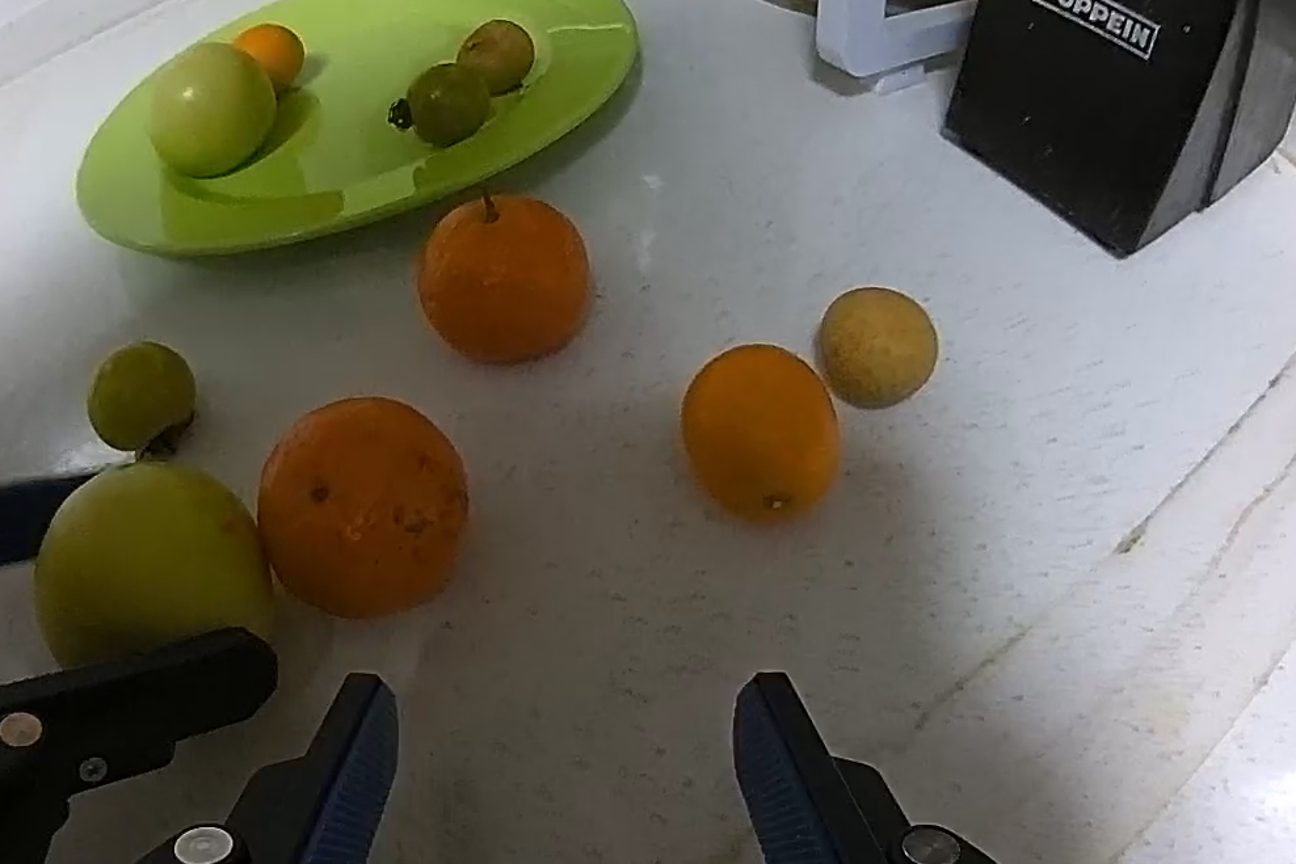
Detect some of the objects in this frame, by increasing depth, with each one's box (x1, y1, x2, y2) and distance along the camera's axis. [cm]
1. orange fruit: [257, 397, 468, 618]; 14.0 cm
2. orange fruit: [681, 345, 840, 523]; 15.0 cm
3. orange fruit: [417, 194, 592, 364]; 17.7 cm
4. small green fruit: [87, 341, 198, 452]; 18.2 cm
5. small green fruit: [390, 63, 492, 147]; 23.7 cm
6. orange fruit: [231, 22, 306, 94]; 27.9 cm

